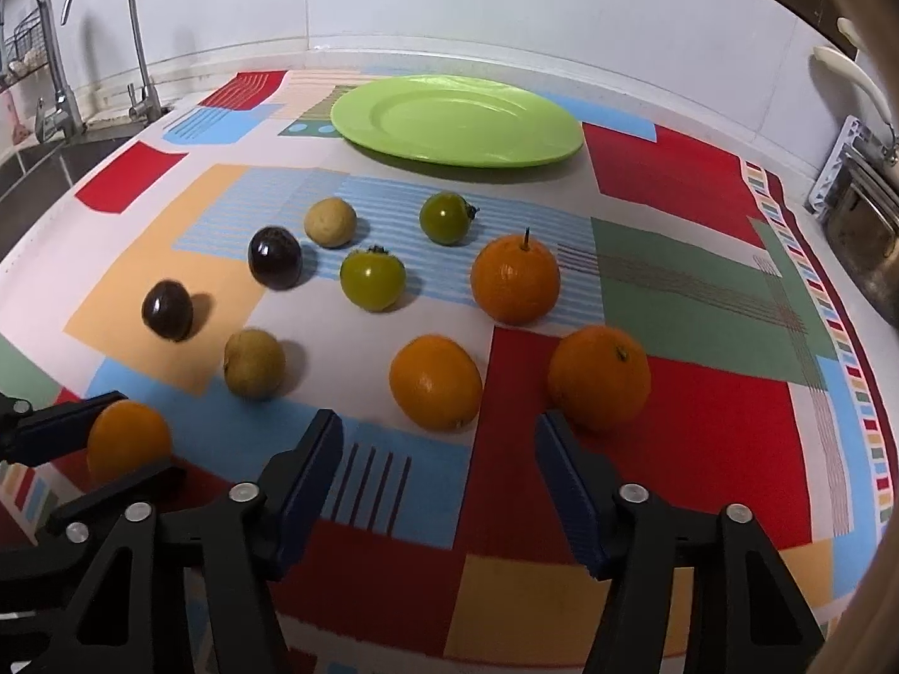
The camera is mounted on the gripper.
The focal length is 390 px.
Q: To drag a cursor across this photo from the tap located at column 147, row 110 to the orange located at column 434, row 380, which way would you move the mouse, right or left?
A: right
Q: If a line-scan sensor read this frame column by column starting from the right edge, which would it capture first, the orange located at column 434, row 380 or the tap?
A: the orange
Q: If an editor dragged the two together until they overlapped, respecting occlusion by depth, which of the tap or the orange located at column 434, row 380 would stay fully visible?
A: the orange
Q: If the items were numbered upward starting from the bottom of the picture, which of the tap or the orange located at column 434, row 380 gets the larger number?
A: the tap
